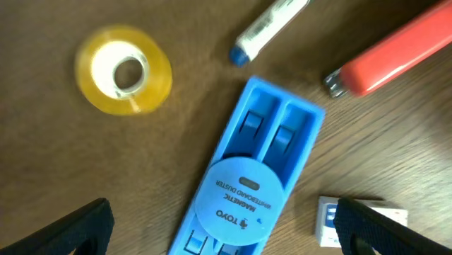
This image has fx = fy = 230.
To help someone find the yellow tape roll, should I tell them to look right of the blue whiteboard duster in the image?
no

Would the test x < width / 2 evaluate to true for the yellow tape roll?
yes

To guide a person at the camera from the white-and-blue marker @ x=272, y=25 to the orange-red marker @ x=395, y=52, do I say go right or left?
right

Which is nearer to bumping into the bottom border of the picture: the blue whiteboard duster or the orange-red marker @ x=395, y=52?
the blue whiteboard duster

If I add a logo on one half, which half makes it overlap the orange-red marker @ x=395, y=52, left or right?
right

